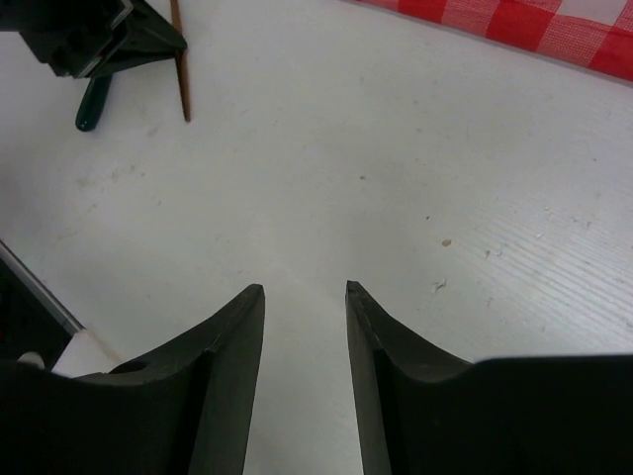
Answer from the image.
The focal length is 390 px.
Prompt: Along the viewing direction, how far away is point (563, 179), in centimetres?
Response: The depth is 23.2 centimetres.

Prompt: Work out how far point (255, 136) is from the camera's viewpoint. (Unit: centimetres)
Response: The depth is 29.7 centimetres.

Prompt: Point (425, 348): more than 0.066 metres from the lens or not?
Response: Yes.

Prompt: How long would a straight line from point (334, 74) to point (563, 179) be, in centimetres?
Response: It's about 16.9 centimetres.

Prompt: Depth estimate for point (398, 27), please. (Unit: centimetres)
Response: It's roughly 27.9 centimetres from the lens.

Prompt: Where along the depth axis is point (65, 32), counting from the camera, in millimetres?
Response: That's 245 millimetres.

